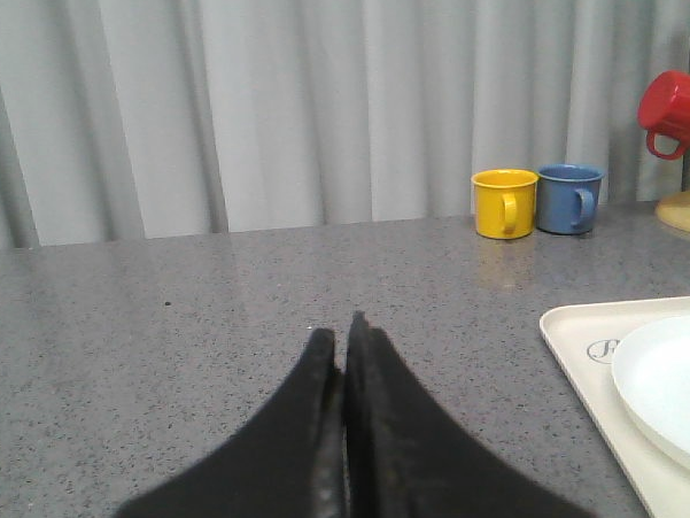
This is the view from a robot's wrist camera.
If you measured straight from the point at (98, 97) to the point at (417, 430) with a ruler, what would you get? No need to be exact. around 761 millimetres
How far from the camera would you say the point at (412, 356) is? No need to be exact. around 455 millimetres
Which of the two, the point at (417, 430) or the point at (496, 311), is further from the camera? the point at (496, 311)
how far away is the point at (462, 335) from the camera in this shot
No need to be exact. around 479 millimetres
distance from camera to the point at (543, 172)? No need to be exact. around 695 millimetres
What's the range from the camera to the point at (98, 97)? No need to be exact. around 725 millimetres
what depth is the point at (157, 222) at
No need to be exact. around 773 millimetres
